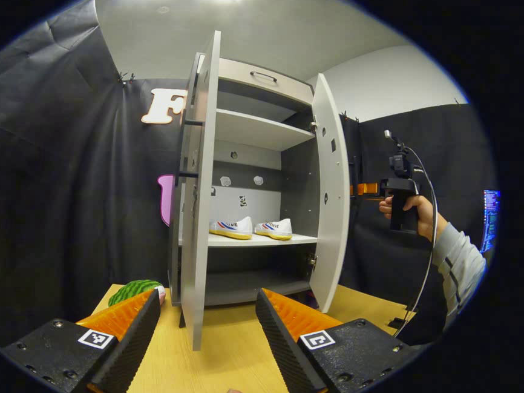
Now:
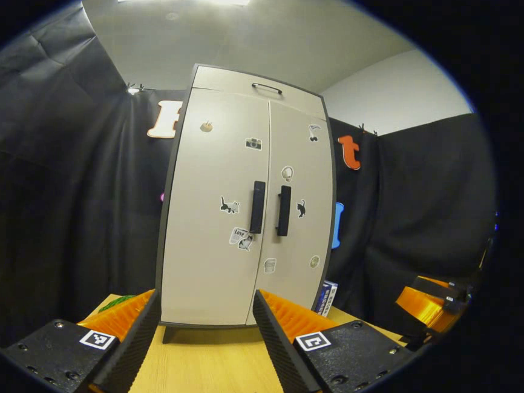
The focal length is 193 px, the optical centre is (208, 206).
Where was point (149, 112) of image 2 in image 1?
[142, 99]
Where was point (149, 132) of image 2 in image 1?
[143, 118]
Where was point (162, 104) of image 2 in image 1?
[155, 92]
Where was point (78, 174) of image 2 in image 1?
[76, 159]
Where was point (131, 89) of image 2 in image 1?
[123, 78]
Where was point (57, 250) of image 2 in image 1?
[57, 238]
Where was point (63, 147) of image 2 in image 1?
[64, 130]
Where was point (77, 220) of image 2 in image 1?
[75, 207]
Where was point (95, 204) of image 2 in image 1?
[92, 191]
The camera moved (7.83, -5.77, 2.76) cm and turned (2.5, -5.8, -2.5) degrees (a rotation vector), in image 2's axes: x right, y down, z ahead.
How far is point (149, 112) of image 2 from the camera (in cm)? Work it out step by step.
Same point in image 1: (142, 99)
Lens distortion: too large to triangulate
Depth: about 95.1 cm
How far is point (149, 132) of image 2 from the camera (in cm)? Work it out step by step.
Same point in image 1: (143, 118)
Lens distortion: too large to triangulate
Depth: about 92.4 cm
